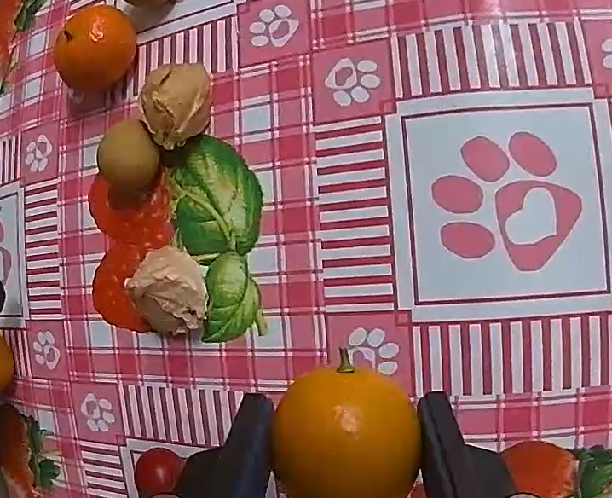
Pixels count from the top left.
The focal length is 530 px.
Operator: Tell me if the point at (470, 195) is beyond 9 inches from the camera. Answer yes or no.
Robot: No
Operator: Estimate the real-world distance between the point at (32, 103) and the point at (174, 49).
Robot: Around 91 millimetres
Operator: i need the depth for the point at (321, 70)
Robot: Around 184 millimetres
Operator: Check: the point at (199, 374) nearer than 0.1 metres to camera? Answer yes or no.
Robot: No
